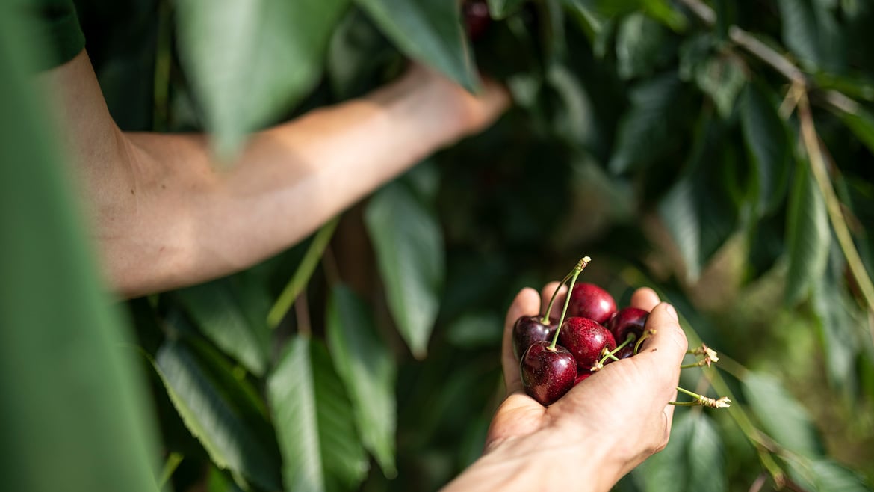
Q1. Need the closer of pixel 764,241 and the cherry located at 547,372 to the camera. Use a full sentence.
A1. Of the cherry located at 547,372 and pixel 764,241, the one nearer the lens is the cherry located at 547,372.

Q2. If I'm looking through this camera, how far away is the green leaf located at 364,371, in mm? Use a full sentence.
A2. The distance from the camera to the green leaf located at 364,371 is 529 mm.

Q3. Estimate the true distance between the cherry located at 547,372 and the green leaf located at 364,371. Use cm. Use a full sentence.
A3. The straight-line distance between the cherry located at 547,372 and the green leaf located at 364,371 is 17.7 cm.

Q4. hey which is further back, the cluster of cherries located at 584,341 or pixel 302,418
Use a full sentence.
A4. Of the cluster of cherries located at 584,341 and pixel 302,418, the one with the larger depth is pixel 302,418.

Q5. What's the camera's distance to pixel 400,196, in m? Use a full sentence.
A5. From where the picture was taken, pixel 400,196 is about 0.559 m away.

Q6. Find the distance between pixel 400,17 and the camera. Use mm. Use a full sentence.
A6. In camera coordinates, pixel 400,17 has a depth of 266 mm.

